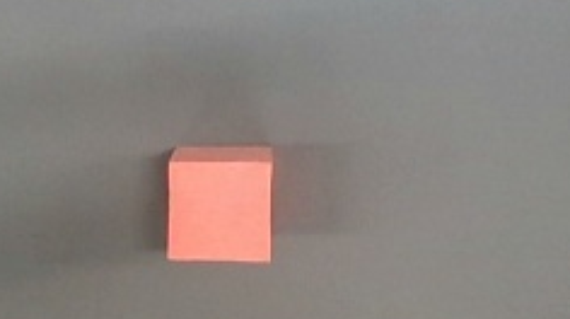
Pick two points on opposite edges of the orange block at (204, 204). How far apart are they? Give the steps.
Real span ≈ 6.2 cm
Endpoints: (167, 204), (271, 204)
Span in pixels = 271 − 167 = 104 px
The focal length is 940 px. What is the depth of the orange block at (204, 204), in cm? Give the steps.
Depth = focal length × real span ÷ span in pixels = 940 × 6.2 ÷ 104 = 56.0 cm
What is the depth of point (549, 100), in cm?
61.4
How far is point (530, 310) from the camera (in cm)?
62.7
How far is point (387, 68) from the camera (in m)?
0.611
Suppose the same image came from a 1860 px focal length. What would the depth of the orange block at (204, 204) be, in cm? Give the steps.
Depth = focal length × real span ÷ span in pixels = 1860 × 6.2 ÷ 104 = 110.9 cm
